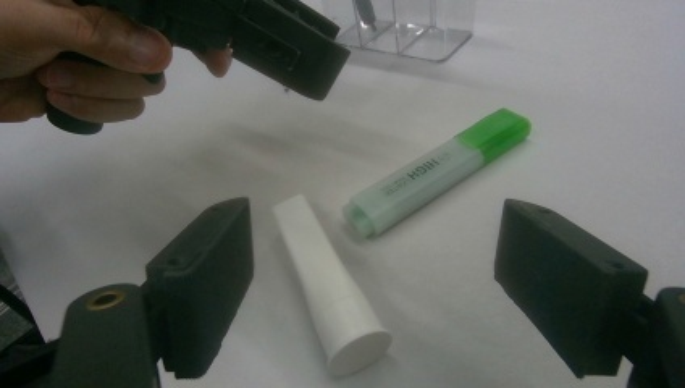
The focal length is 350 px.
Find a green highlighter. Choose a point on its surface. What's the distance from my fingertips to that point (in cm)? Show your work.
Where the fingertips would meet: pixel (369, 214), depth ≈ 11.2 cm
Green highlighter: pixel (437, 172), depth ≈ 18.9 cm
Forward = object depth - fingertip depth = 18.9 - 11.2 = 7.7 cm
Right of the fingertips ≈ 4.2 cm
Down from the fingertips ≈ -1.8 cm
Straight-line distance = √(forward² + right² + down²) = √(7.7² + 4.2² + (-1.8)²) = 9.0 cm
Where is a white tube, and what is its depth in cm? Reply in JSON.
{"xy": [328, 283], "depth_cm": 14.6}
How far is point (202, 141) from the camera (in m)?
0.280
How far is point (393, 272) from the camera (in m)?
0.170
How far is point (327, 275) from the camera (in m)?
0.149
